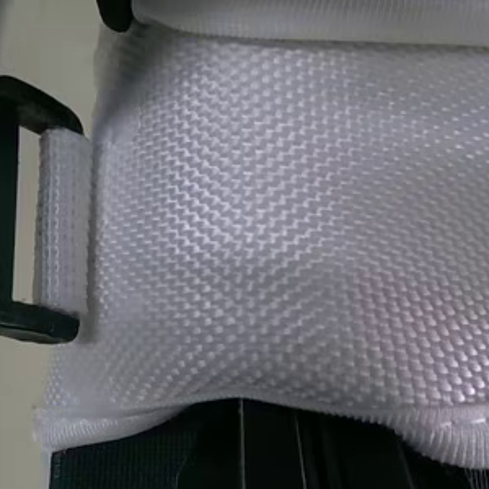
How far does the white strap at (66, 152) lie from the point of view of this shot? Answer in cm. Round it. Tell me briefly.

I'd estimate 9 cm.

